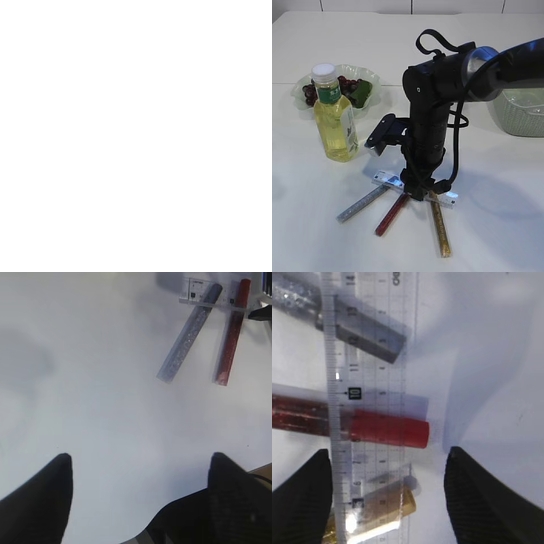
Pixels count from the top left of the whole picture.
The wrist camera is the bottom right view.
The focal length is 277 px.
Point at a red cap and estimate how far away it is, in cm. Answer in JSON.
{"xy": [389, 431], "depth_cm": 11.8}
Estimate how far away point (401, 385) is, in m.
0.121
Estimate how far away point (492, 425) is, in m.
0.128
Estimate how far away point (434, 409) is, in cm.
12.5
